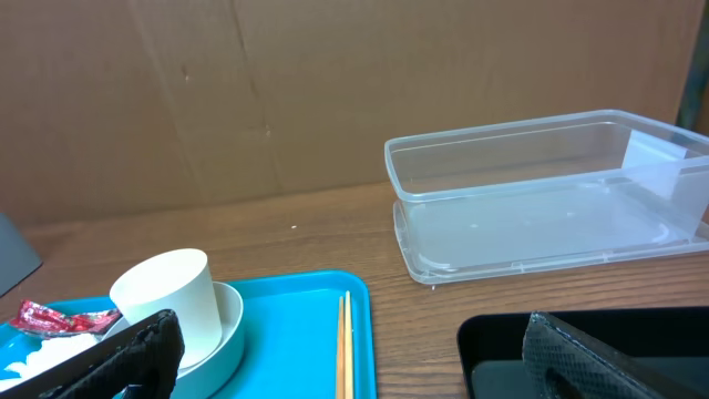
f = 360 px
**If the small white cup @ 175,270 were exchanged with the red wrapper @ 40,321, would the small white cup @ 175,270 have to travel rightward in the camera's view?
A: no
B: yes**
A

**To crop the red wrapper @ 40,321 out of this picture while leaving the small white cup @ 175,270 in, which edge, right or left, should the crop come from?
A: left
B: right**
A

